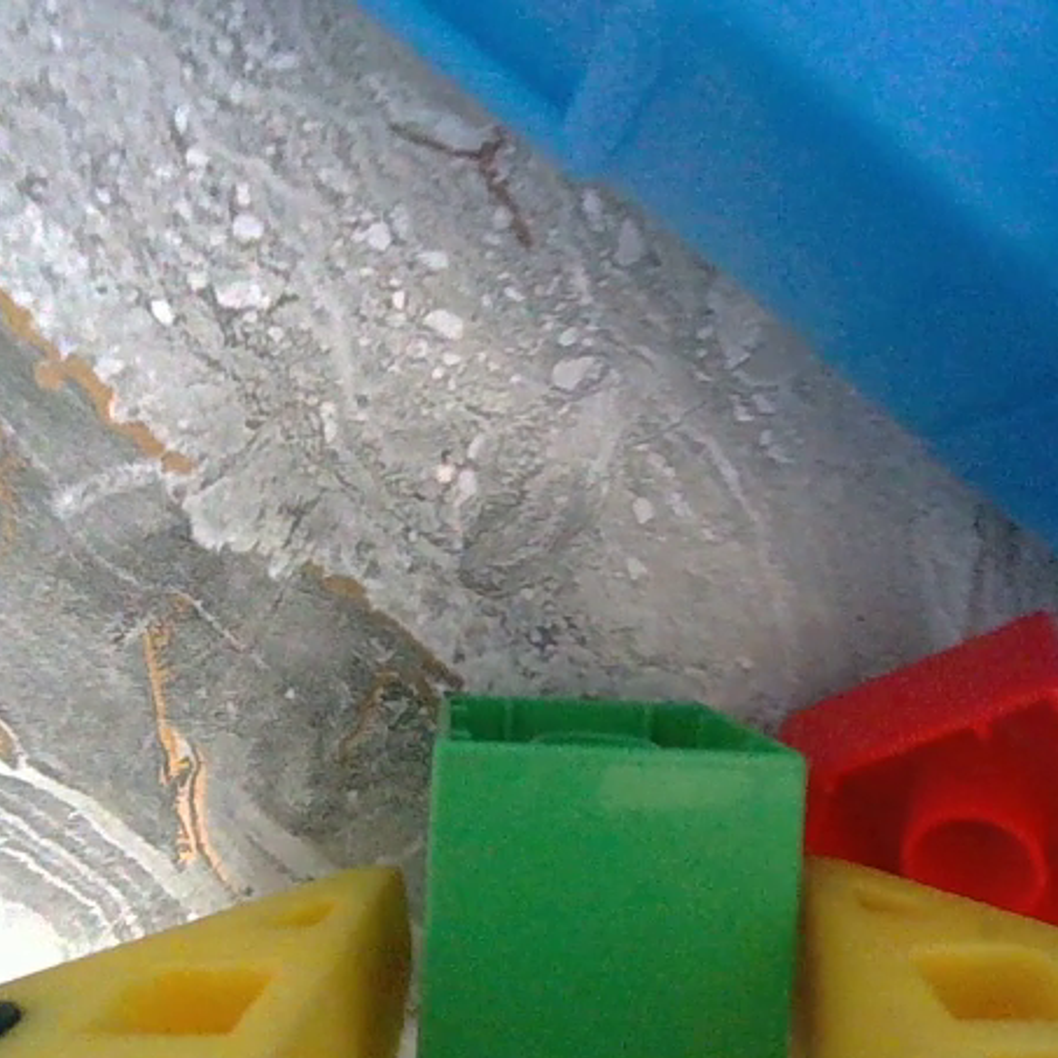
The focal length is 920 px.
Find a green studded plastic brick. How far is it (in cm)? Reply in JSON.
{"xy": [615, 888], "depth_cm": 7.2}
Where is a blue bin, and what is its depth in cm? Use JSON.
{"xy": [1040, 216], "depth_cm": 5.5}
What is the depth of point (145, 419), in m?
0.101
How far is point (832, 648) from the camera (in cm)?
11.1
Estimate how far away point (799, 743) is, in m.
0.102
